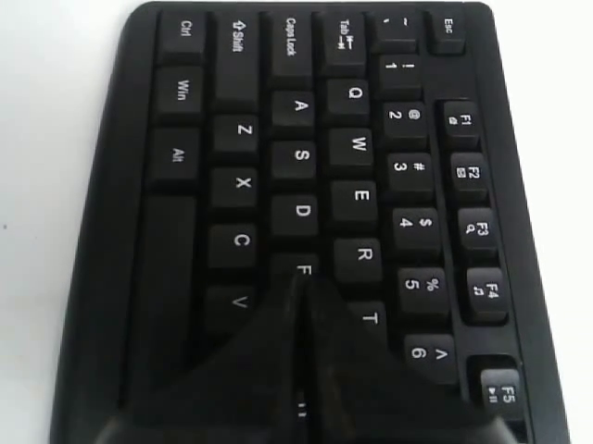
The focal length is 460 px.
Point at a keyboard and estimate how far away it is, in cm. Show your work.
Pixel: (330, 141)
Opposite edges: (82, 222), (529, 222)
Size in the image = 529 - 82 = 447 px
Actual size ~ 14.4 cm
Depth = focal length * actual size / size in the image = 460 * 14.4 / 447 = 14.8 cm
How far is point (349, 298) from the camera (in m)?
0.138
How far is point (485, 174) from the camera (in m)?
0.151
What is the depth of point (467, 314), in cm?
13.7
